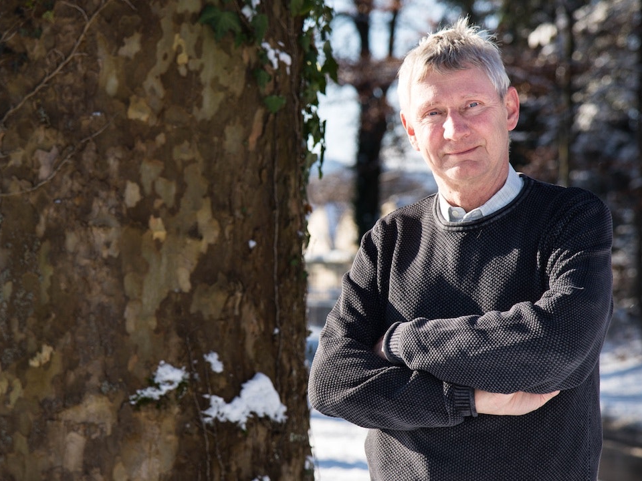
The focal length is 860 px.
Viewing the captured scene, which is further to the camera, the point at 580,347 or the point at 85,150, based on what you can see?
the point at 85,150

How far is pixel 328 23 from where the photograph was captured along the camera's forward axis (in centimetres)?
341

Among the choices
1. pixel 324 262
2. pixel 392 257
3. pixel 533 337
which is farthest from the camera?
pixel 324 262

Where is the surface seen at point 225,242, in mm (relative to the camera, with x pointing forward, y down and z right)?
(2794, 5, -313)

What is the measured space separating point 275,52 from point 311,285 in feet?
67.9

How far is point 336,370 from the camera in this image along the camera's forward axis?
2.32 meters

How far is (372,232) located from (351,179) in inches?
814

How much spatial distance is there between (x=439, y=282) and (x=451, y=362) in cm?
29

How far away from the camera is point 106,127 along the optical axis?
103 inches

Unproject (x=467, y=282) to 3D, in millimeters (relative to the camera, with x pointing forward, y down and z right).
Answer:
(2268, 111, 388)

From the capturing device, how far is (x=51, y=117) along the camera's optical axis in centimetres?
260

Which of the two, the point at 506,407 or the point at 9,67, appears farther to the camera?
the point at 9,67

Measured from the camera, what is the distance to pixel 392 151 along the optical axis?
2031 cm

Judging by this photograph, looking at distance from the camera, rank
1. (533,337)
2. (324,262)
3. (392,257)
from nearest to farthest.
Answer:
1. (533,337)
2. (392,257)
3. (324,262)

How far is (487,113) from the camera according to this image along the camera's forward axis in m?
2.27

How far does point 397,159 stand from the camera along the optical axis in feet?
67.3

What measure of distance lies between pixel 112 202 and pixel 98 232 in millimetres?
100

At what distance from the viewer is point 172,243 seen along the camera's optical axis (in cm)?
270

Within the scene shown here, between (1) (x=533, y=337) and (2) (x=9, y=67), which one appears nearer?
(1) (x=533, y=337)

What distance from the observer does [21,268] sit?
8.49 ft

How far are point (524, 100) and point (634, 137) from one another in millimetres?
3250

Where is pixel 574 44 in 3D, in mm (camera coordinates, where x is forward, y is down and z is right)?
(15529, -3567, 4601)

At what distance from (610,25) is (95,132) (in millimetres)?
15850
